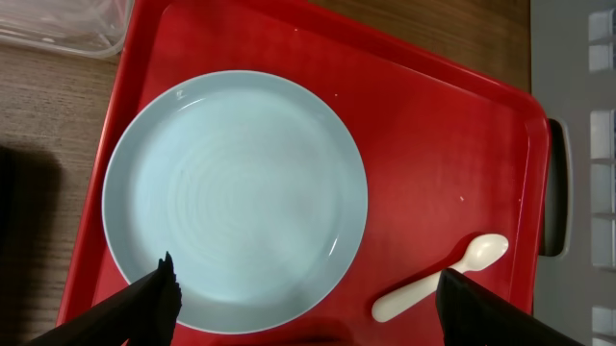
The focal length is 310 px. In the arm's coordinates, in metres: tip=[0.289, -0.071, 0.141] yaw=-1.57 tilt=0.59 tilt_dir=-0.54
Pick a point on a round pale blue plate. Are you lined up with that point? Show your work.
Round pale blue plate: pixel (236, 196)
Where the gripper would land: (242, 225)
Error right in the image ≈ -0.005 m
Error up in the image ≈ 0.022 m
Image right, in the arm's axes = (cos(yaw), sin(yaw)) = (cos(-1.57), sin(-1.57)) = (0.001, -1.000)
Image up, in the arm's axes = (-sin(yaw), cos(yaw)) = (1.000, 0.001)
Move = error right * image right + error up * image up = -0.005 * (0.001, -1.000) + 0.022 * (1.000, 0.001) = (0.022, 0.005) m
Target = tip + move = (0.289, -0.071) + (0.022, 0.005) = (0.311, -0.066) m
Distance to move = sqrt(0.022^2 + 0.005^2) = 0.023 m
Lined up (within 0.02 m)? 0.023 >= 0.02, so no
